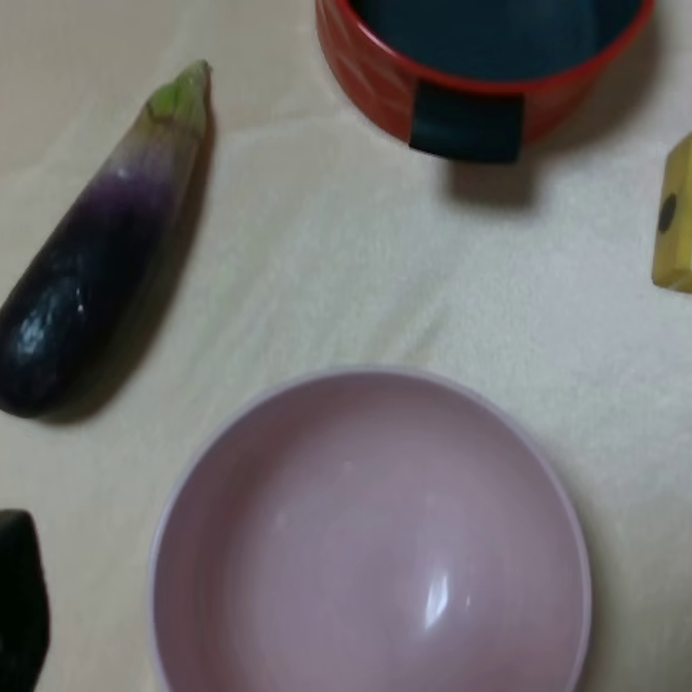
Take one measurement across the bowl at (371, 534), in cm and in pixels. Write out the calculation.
Physical size ≈ 14.3 cm
Edges: (157, 530), (580, 530)
Size in the image = 580 - 157 = 423 px
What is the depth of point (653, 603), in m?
0.374
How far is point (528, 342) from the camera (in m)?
0.397
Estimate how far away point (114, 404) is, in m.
0.376
